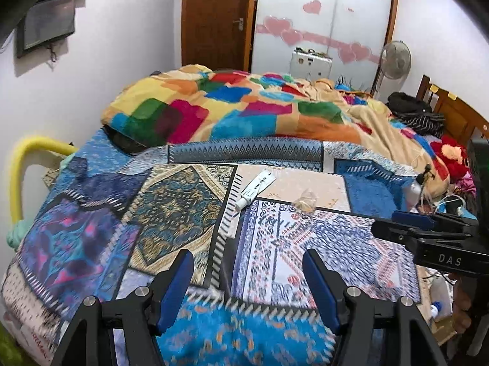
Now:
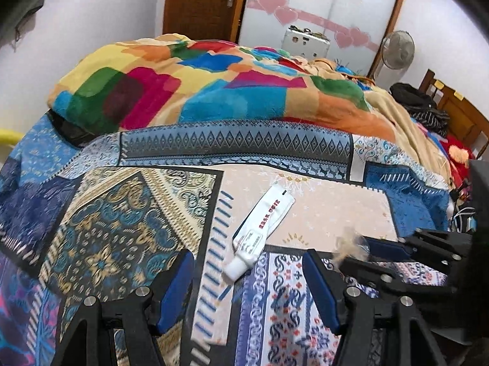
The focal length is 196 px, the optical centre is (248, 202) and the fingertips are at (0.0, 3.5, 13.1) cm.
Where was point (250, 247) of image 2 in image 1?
[249, 195]
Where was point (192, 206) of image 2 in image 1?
[221, 181]
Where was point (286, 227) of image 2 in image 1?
[269, 190]
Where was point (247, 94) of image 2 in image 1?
[252, 120]
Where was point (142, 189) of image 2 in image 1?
[193, 173]
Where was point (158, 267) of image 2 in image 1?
[203, 206]
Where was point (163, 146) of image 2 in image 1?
[200, 155]
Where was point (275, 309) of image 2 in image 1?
[260, 224]
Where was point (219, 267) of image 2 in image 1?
[234, 204]
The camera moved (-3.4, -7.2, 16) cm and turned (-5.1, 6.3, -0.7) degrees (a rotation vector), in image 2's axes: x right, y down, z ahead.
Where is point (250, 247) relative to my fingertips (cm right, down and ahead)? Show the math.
In image 1: (249, 195)
Lens distortion: small
Corrected for the turn = (249, 195) rotated by (5.1, -6.3, 0.7) degrees = (227, 177)
Parallax in y = 177 - 247 = -70 px
Pixels from centre = 177 - 202 = -25 px
Depth = (focal length * move down - pixels from centre * move ahead) / parallax = (196 * (-7.2) - (-25) * 16) / (-70) = (-1411.2 - (-400)) / (-70) = -1011.2 / (-70) = 14.4 cm
Right of the camera = (x - centre x) * depth / focal length = (250 - 248) * 14.4 / 196 = 0.1 cm
Down from the camera = (y - centre y) * depth / focal length = (247 - 202) * 14.4 / 196 = 3.3 cm
Offset = (right, down, depth) - fingertips = (0.1, 3.3, 14.4) - (0.0, 3.5, 13.1) = (0.1, -0.2, 1.3) cm
Between the fingers? maybe
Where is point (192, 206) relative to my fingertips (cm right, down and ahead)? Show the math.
In image 1: (221, 181)
Lens distortion: small
Corrected for the turn = (221, 181) rotated by (5.1, -6.3, 0.7) degrees = (198, 162)
Parallax in y = 162 - 206 = -44 px
Pixels from centre = 162 - 202 = -40 px
Depth = (focal length * move down - pixels from centre * move ahead) / parallax = (196 * (-7.2) - (-40) * 16) / (-44) = (-1411.2 - (-640)) / (-44) = -771.2 / (-44) = 17.5 cm
Right of the camera: about -5.2 cm
Down from the camera: about 0.3 cm
Offset = (right, down, depth) - fingertips = (-5.2, 0.3, 17.5) - (0.0, 3.5, 13.1) = (-5.2, -3.2, 4.4) cm
Between the fingers? no
